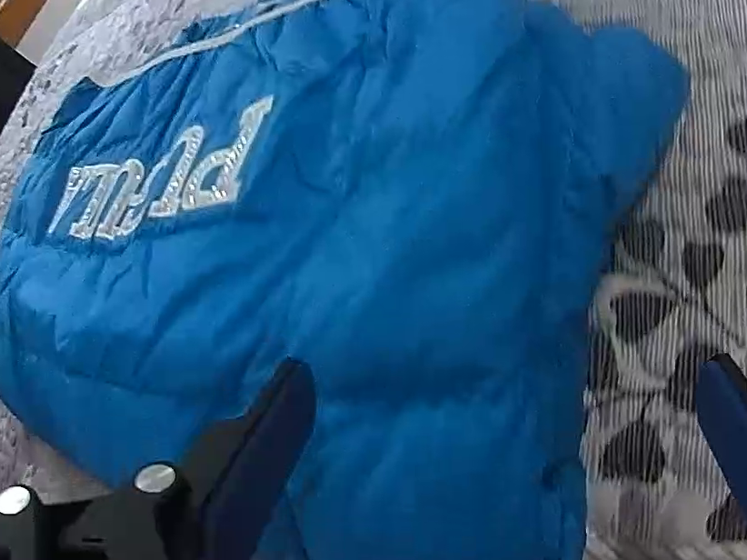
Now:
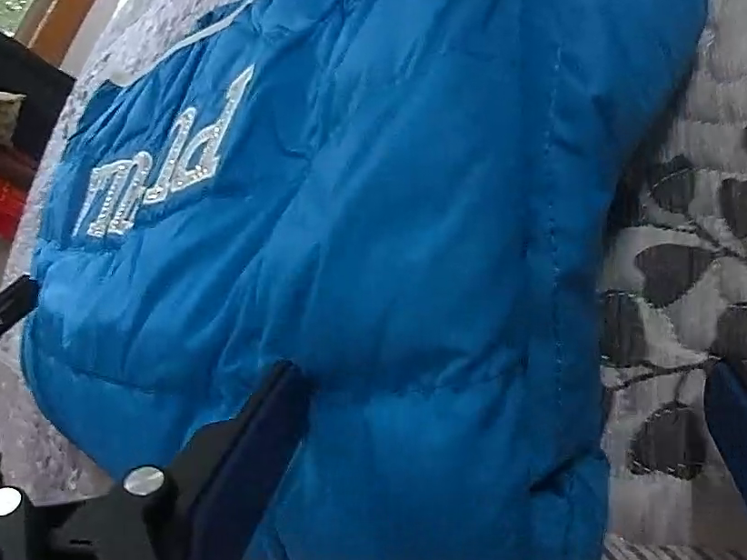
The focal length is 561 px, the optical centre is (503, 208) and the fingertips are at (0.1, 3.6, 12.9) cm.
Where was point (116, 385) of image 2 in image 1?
[125, 390]
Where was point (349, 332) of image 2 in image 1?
[390, 355]
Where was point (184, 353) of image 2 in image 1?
[212, 365]
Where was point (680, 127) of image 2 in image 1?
[654, 193]
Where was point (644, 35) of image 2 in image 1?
[640, 123]
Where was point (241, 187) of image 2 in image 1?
[264, 216]
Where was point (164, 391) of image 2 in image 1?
[187, 399]
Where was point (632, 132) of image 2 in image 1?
[625, 202]
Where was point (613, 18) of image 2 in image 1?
[616, 106]
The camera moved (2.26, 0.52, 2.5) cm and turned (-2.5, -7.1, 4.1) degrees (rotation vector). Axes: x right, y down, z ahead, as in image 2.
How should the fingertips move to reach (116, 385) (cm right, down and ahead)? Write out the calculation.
Match in image 1: (125, 390)
Lens distortion: significant, but it mostly cancels in the depth
With the camera's turn undone = (125, 390) rotated by (2.5, 7.1, -4.1) degrees = (234, 374)
Parallax in x = 234 - 116 = 118 px
Pixels from centre = 234 - 503 = -269 px
Depth = (focal length * move right - pixels from centre * move ahead) / parallax = (561 * 2.26 - (-269) * 2.5) / 118 = (1267.86 - (-672.5)) / 118 = 1940.36 / 118 = 16.4 cm
Right of the camera: about -14.4 cm
Down from the camera: about 6.6 cm
From the fingertips = (right, down, depth) - fingertips = (-14.4, 6.6, 16.4) - (0.1, 3.6, 12.9) = (-14.5, 3.0, 3.5) cm
Between the fingers? no
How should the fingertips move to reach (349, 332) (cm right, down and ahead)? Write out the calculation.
Match in image 1: (390, 355)
Lens distortion: small
With the camera's turn undone = (390, 355) rotated by (2.5, 7.1, -4.1) degrees = (471, 332)
Parallax in x = 471 - 349 = 122 px
Pixels from centre = 471 - 503 = -32 px
Depth = (focal length * move right - pixels from centre * move ahead) / parallax = (561 * 2.26 - (-32) * 2.5) / 122 = (1267.86 - (-80)) / 122 = 1347.86 / 122 = 11.0 cm
Right of the camera: about -3.2 cm
Down from the camera: about 2.6 cm
From the fingertips = (right, down, depth) - fingertips = (-3.2, 2.6, 11.0) - (0.1, 3.6, 12.9) = (-3.3, -1.0, -1.9) cm
Between the fingers? maybe
